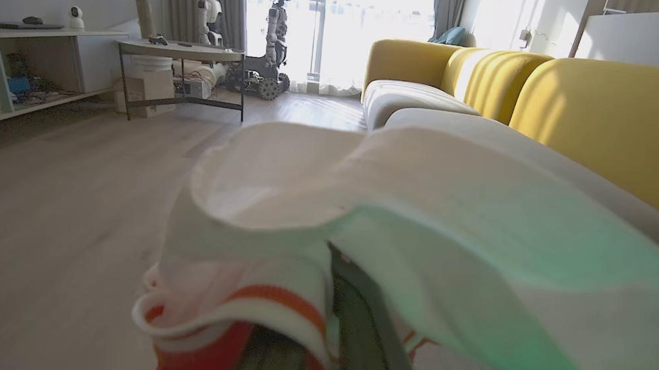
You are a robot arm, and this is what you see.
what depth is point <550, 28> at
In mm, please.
1933
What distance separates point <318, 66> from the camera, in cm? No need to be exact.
388
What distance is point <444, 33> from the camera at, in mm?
3612
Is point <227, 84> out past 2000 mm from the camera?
yes
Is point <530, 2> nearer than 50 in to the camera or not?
no
